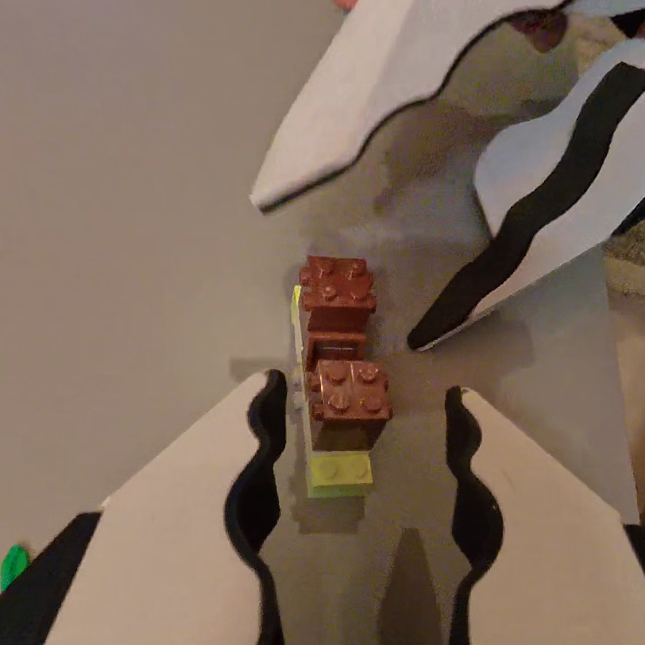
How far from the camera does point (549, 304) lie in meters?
0.228

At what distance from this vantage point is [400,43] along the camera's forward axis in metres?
0.148

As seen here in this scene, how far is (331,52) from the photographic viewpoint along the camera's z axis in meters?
0.155

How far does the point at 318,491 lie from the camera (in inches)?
6.45

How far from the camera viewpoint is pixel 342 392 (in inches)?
6.07

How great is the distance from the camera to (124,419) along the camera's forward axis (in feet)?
0.571

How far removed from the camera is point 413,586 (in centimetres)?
15.9
